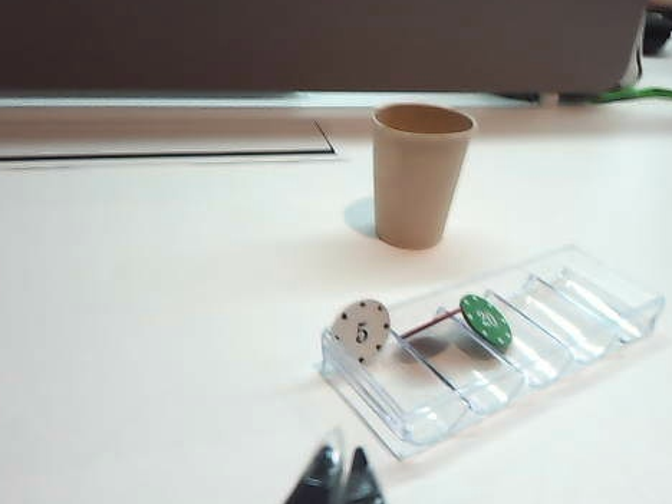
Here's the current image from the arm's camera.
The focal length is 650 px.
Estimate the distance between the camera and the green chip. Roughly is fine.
roughly 379mm

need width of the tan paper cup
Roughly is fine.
roughly 60mm

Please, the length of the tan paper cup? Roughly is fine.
roughly 109mm

